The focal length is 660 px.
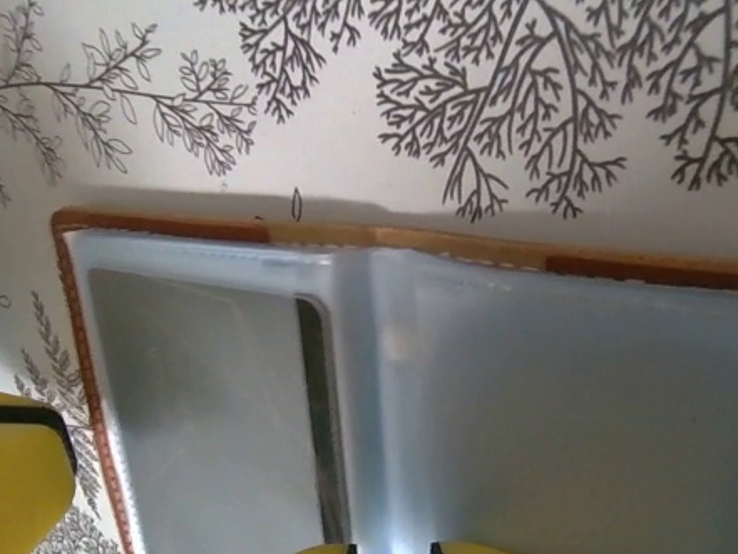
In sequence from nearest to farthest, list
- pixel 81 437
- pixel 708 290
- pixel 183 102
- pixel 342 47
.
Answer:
pixel 708 290
pixel 342 47
pixel 183 102
pixel 81 437

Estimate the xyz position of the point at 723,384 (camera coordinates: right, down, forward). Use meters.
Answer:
(0.037, 0.011, 0.066)

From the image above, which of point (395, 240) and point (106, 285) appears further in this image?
point (106, 285)

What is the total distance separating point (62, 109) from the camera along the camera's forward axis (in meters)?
0.126

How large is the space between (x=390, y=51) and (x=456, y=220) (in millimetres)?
22

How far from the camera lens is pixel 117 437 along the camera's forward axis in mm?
142

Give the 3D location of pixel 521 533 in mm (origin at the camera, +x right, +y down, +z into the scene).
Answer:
(20, 34, 83)

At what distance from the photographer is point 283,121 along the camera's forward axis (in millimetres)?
96

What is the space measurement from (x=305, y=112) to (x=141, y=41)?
0.035 metres

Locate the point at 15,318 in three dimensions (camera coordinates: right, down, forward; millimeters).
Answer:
(-87, 10, 163)

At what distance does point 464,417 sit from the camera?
0.084 meters

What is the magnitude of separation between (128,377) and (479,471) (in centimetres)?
7.8

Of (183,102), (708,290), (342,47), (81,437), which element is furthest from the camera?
(81,437)

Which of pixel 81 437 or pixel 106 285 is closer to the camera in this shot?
pixel 106 285

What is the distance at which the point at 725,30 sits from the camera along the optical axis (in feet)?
0.202

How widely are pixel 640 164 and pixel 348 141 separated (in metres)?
0.038

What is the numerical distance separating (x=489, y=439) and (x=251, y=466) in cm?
4.8

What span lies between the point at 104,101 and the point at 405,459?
81 mm

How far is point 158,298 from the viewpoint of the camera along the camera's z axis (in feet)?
0.382

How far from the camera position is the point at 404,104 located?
0.275ft

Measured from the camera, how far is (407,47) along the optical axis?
8.1 centimetres

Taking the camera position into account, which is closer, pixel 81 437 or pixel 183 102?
pixel 183 102

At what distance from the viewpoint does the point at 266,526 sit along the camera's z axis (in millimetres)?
114
